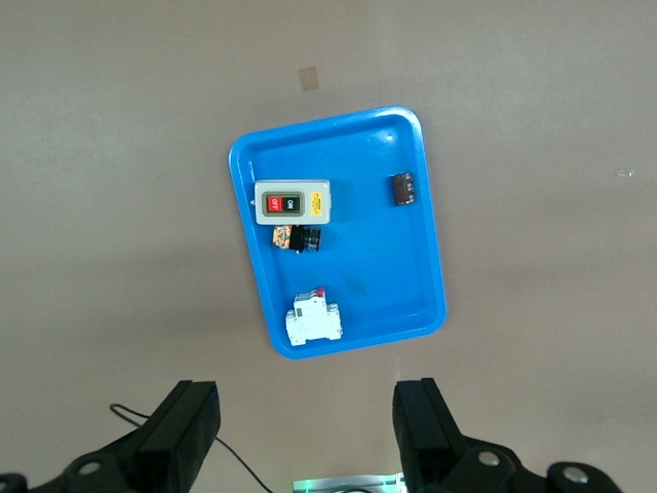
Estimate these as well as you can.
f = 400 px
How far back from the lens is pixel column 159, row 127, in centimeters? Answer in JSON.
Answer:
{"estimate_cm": 55.8}
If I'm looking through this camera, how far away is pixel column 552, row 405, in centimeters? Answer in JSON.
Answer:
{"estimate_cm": 66.2}
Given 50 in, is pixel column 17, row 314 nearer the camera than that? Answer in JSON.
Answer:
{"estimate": true}
